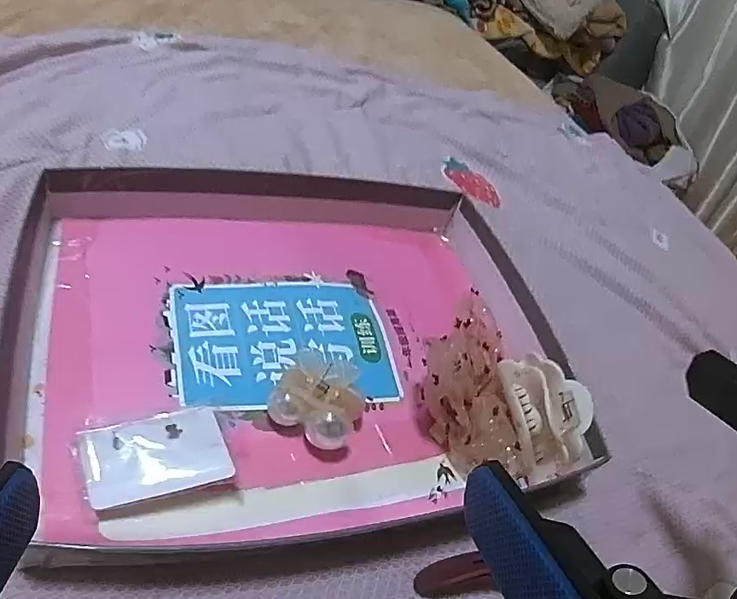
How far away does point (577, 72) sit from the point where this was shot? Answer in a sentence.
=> The depth at point (577, 72) is 1686 mm.
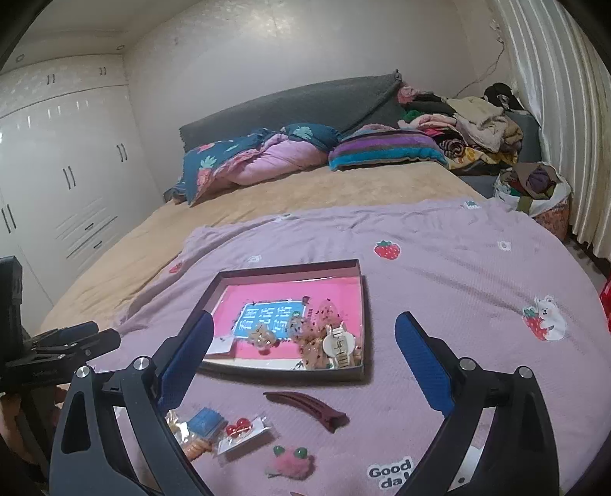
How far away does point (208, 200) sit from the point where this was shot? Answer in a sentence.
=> The depth at point (208, 200) is 1367 mm.
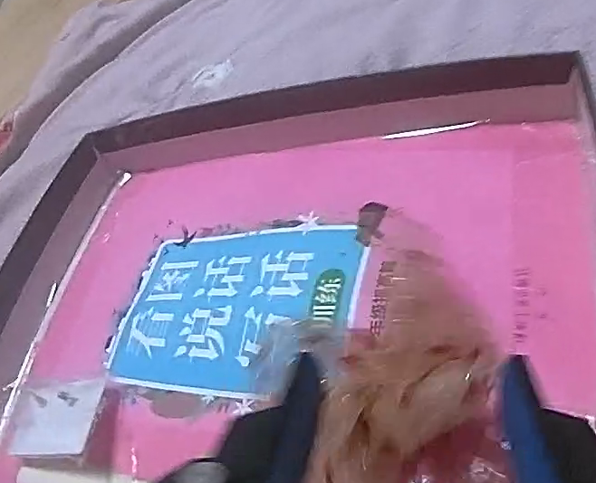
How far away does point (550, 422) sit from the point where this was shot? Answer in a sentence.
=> The depth at point (550, 422) is 86 mm.
